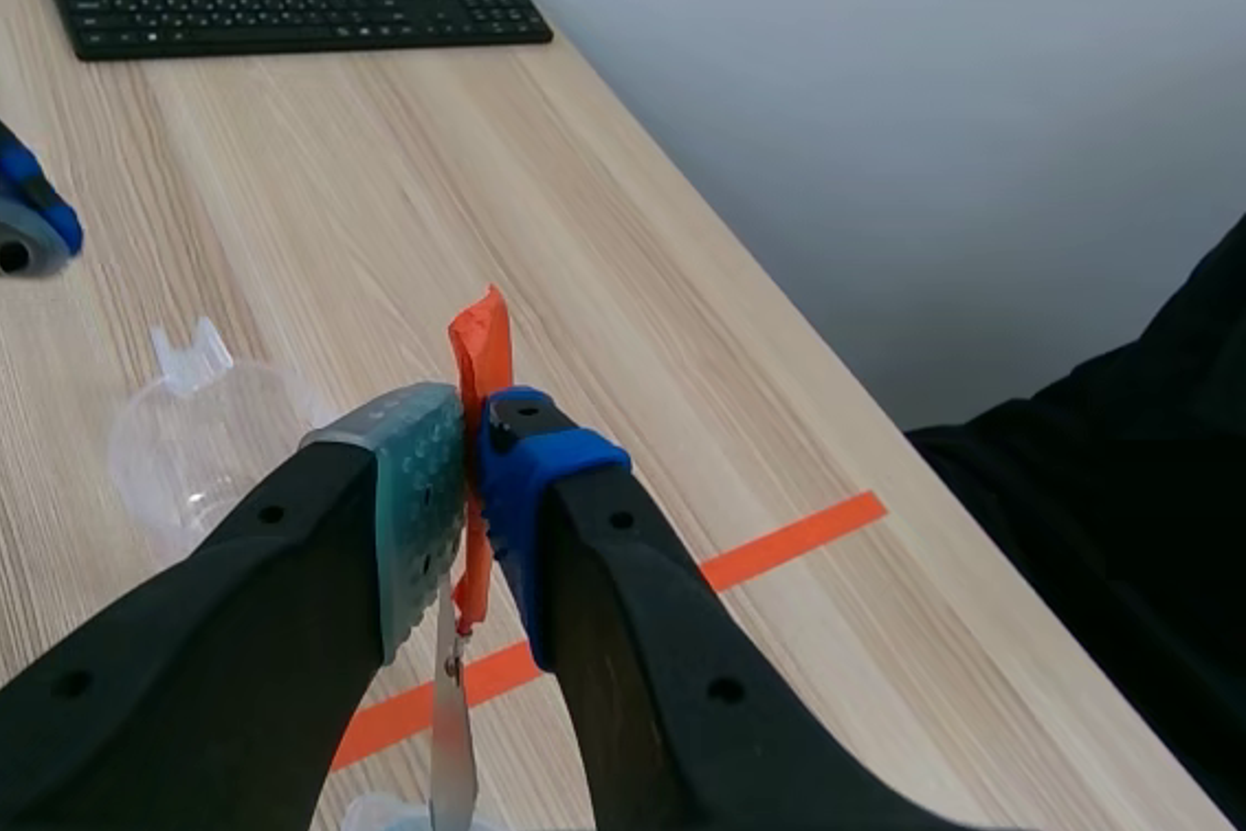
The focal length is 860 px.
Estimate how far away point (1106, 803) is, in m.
0.48
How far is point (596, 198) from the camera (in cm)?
68.7
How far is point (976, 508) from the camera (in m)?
0.81
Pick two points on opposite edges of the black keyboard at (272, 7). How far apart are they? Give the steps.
Actual span: about 40.5 cm
Edges: (60, 7), (535, 7)
Apparent span = 535 - 60 = 475 px
